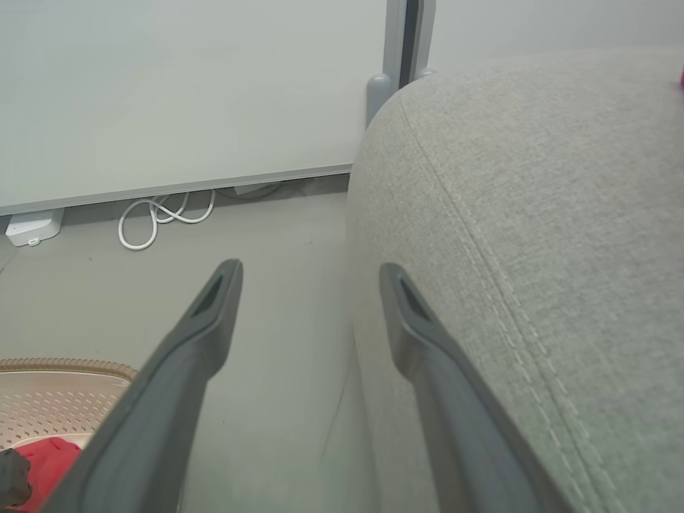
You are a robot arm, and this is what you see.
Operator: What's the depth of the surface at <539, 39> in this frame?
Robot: About 573 mm.
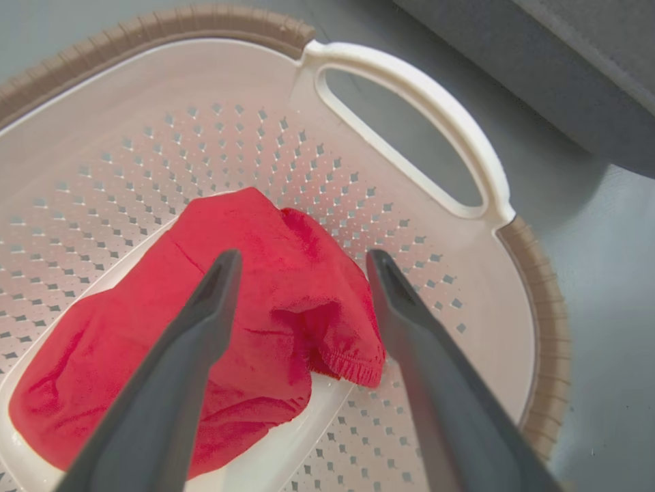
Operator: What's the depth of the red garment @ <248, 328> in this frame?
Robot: About 169 mm.
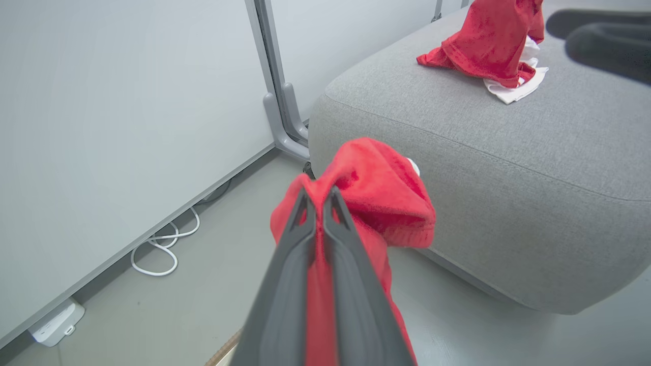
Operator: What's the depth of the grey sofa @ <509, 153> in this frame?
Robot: About 310 mm.
